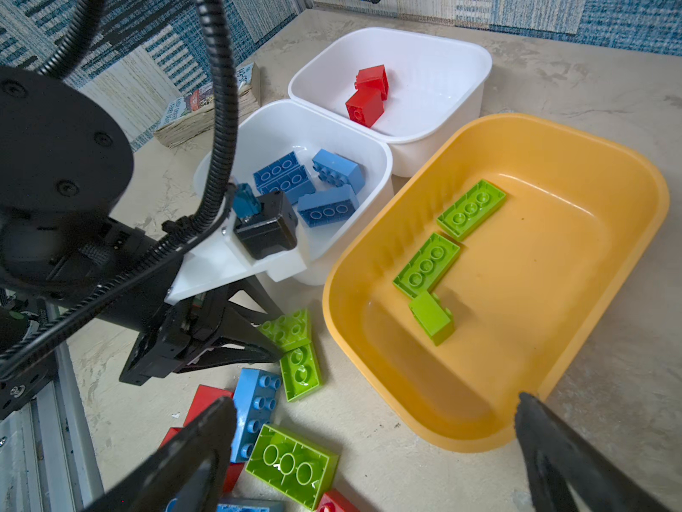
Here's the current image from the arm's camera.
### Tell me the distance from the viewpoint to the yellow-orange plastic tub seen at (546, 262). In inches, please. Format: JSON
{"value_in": 10.0}

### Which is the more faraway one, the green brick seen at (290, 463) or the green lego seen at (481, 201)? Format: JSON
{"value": "green lego"}

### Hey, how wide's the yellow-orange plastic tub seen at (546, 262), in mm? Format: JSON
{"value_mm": 163}

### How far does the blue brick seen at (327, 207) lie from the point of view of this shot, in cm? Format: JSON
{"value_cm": 32.5}

